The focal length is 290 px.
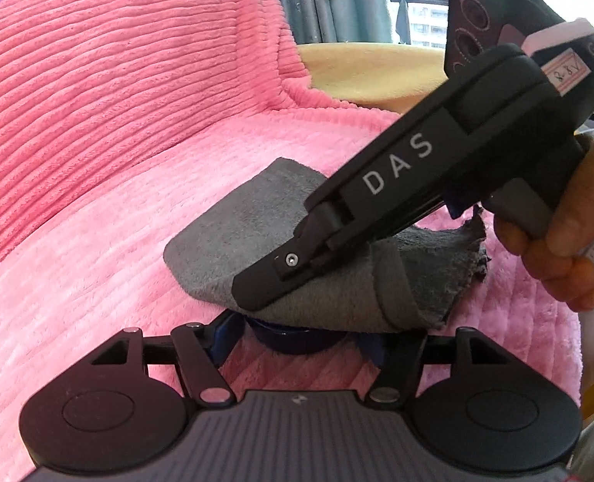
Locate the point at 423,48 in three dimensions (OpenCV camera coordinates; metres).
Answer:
(0.227, -0.351, 0.394)

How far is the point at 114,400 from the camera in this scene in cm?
4.9

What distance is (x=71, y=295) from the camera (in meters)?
0.17

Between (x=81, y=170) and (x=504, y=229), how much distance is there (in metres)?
0.41

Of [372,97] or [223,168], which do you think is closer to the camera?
[223,168]

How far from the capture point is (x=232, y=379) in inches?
4.89

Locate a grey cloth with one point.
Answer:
(238, 231)

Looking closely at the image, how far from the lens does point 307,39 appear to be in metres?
0.54

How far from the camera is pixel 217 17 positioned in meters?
0.39

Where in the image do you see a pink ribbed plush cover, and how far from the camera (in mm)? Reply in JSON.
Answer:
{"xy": [107, 146], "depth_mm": 302}

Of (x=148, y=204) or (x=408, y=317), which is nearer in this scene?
(x=408, y=317)

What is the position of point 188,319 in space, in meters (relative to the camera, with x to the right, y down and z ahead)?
(-0.064, 0.046, 0.155)

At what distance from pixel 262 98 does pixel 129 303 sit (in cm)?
48.6

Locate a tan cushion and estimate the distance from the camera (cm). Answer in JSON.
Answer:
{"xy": [370, 74], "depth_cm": 47.3}

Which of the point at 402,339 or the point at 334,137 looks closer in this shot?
the point at 402,339

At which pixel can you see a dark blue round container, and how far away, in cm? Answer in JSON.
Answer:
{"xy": [292, 340], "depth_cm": 12.1}

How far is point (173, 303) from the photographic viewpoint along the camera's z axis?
0.541 feet

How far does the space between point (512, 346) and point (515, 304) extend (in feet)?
0.09

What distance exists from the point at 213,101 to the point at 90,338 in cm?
43.9

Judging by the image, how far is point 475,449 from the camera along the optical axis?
0.121ft

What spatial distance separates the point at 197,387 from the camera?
0.06 metres
